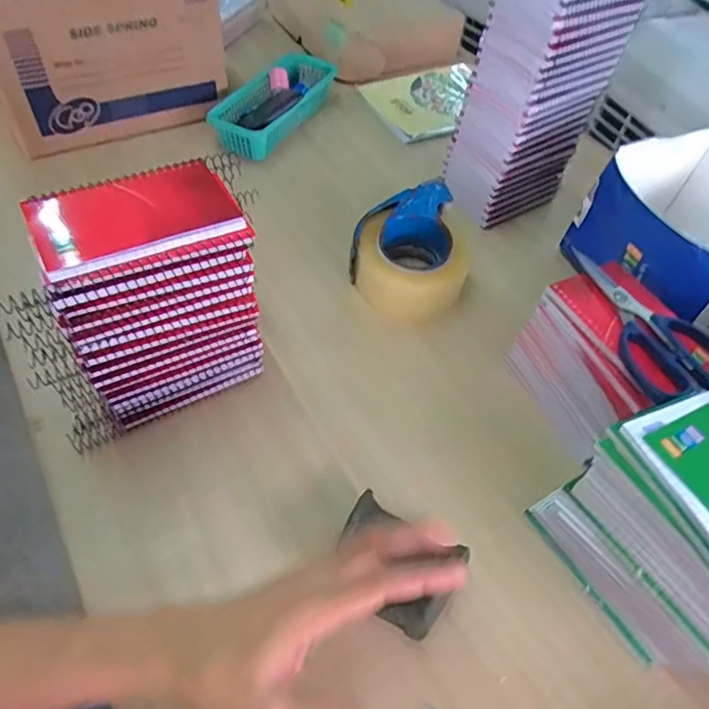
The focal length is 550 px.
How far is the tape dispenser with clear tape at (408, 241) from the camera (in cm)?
60.2
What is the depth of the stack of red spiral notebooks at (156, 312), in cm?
43.1
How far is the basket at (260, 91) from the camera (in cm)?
76.5
